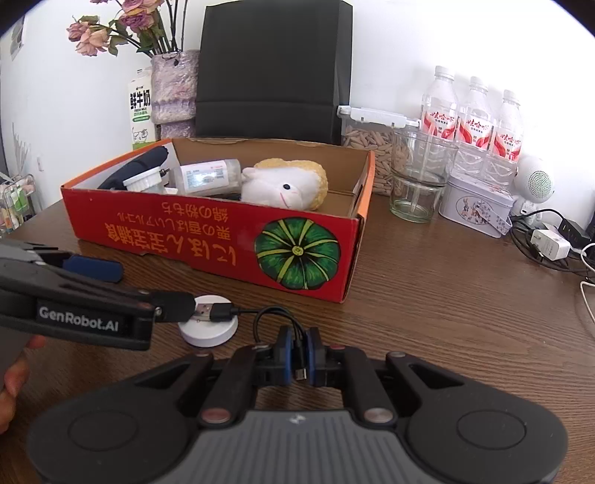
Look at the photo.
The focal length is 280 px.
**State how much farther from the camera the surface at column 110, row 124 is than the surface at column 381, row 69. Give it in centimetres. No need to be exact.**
27 cm

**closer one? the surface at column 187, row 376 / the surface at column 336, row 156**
The surface at column 187, row 376

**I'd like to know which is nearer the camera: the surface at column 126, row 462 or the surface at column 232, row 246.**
The surface at column 126, row 462

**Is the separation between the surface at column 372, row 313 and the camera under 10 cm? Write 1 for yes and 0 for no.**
0

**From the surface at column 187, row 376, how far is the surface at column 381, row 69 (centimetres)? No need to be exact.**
52 cm

